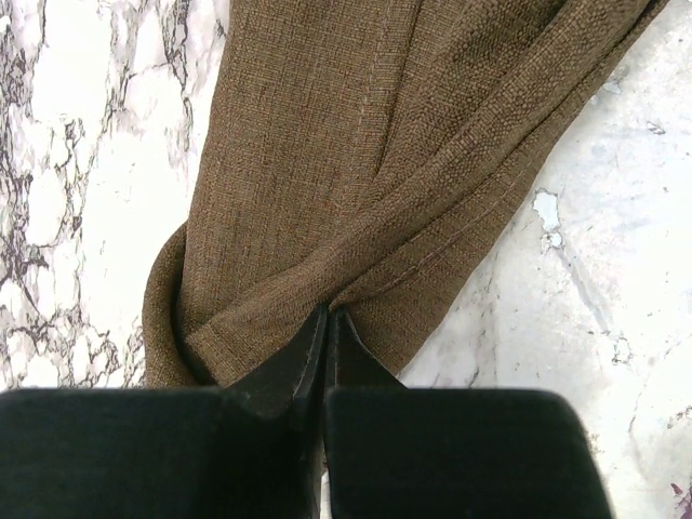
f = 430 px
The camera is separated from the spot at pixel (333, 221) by 146 millimetres.
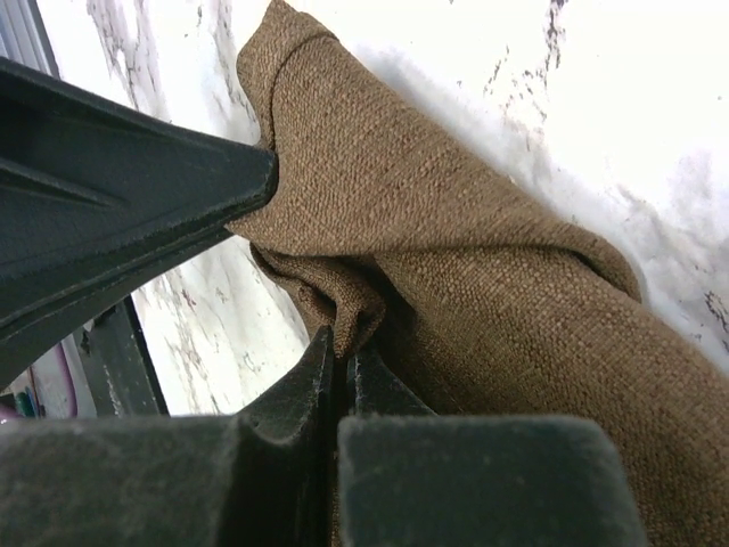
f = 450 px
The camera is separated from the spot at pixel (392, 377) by 97 millimetres.
